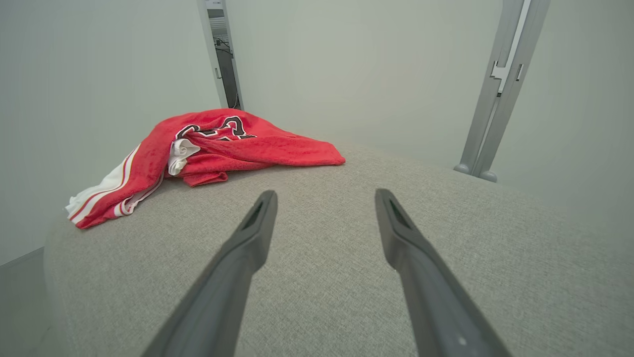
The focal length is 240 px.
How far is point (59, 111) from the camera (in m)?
0.63
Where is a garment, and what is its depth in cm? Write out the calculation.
Location: (203, 144)
Edges: (187, 113), (205, 183)
Span in pixels = sqrt((205 - 187)^2 + (183 - 113)^2) = 72 px
Physical span: about 11.5 cm
Depth = focal length * physical span / span in pixels = 240 * 11.5 / 72 = 38.3 cm
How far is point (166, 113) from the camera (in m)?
0.81
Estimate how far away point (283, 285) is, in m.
0.22
